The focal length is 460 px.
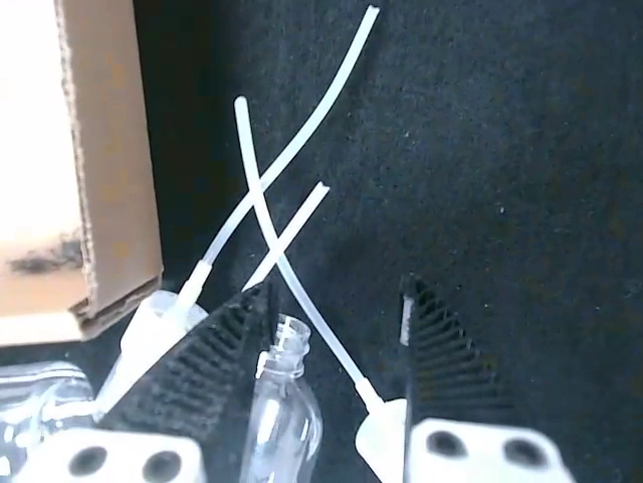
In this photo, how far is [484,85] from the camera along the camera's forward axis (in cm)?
13.9

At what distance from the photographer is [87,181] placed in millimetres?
94

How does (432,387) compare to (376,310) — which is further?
(376,310)

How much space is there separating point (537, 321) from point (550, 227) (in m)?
0.030

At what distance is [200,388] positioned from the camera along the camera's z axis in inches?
3.57

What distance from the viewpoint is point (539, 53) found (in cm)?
13.8

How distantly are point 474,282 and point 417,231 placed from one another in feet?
0.080

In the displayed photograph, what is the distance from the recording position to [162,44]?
138mm

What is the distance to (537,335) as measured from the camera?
0.148 meters

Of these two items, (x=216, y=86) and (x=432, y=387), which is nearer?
(x=432, y=387)

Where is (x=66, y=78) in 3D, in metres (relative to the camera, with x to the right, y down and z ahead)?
(-0.049, -0.031, 0.090)

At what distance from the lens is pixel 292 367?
0.448 ft

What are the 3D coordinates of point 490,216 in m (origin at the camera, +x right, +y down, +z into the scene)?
(0.055, -0.006, 0.143)

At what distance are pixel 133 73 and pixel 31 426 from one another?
0.108 m

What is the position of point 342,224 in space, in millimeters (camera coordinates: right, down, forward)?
(8, -3, 143)

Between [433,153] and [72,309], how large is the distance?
10.6cm

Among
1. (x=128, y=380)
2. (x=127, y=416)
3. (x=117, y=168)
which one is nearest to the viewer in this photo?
(x=127, y=416)

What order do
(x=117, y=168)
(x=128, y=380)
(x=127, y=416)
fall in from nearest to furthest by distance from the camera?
(x=127, y=416)
(x=117, y=168)
(x=128, y=380)

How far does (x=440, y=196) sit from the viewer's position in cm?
14.3

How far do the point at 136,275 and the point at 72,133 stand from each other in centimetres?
4.2

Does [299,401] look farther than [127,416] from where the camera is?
Yes

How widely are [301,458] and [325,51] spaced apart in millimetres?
126

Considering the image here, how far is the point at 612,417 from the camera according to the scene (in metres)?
0.151
